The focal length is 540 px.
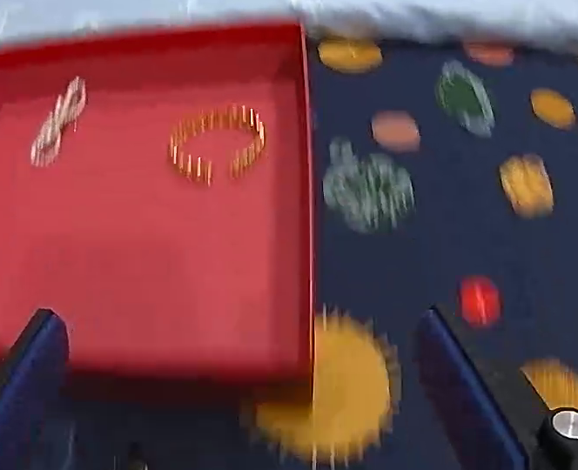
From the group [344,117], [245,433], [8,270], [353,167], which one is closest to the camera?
[245,433]

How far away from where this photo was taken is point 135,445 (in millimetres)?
214

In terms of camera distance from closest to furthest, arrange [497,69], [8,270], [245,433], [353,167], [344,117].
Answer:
[245,433]
[8,270]
[353,167]
[344,117]
[497,69]

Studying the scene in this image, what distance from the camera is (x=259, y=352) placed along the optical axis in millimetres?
242

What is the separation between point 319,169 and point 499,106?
0.14 metres

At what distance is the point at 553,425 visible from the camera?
0.08 metres

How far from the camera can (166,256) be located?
277 mm

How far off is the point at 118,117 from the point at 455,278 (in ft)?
0.79

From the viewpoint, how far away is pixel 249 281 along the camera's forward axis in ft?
0.87

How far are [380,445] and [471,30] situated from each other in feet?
1.02

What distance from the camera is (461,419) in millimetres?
92

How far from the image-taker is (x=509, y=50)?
38.8 cm

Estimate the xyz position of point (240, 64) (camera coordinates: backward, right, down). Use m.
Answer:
(-0.355, -0.032, -0.116)

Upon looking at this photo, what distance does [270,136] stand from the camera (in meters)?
0.33

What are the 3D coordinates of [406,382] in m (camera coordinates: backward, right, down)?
(-0.229, 0.052, 0.065)

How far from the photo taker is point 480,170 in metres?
0.31

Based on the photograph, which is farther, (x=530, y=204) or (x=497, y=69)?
(x=497, y=69)

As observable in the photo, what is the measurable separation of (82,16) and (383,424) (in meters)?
0.36

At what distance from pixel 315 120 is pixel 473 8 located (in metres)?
0.17

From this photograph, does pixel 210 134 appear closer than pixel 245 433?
No

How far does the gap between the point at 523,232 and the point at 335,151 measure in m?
0.12

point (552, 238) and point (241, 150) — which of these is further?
point (241, 150)

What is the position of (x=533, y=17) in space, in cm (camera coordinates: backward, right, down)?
(-37.3, 19.8, -16.6)
